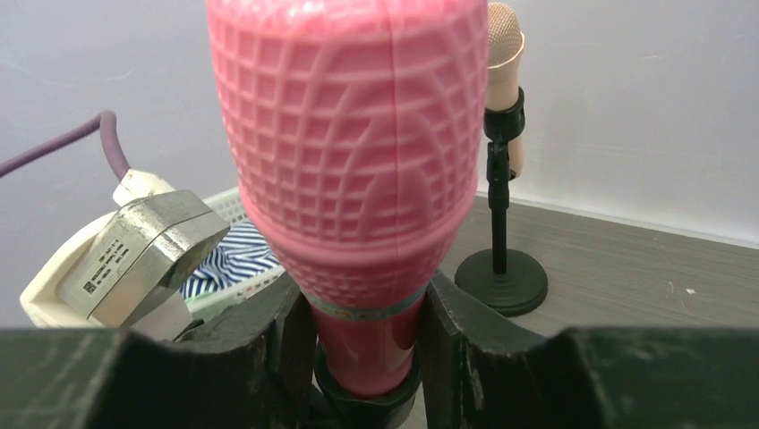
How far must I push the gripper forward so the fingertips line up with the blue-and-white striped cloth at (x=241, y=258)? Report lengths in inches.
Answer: The remaining forward travel before the fingers are even with the blue-and-white striped cloth at (x=241, y=258) is 7.7 inches.
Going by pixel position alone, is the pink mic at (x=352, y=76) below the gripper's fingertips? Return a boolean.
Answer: False.
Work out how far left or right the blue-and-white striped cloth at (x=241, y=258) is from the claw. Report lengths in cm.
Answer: The lateral move that lines the hand up with the blue-and-white striped cloth at (x=241, y=258) is 16.6 centimetres left.
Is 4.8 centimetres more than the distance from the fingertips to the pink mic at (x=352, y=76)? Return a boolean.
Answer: false
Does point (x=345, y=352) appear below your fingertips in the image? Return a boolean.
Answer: True.
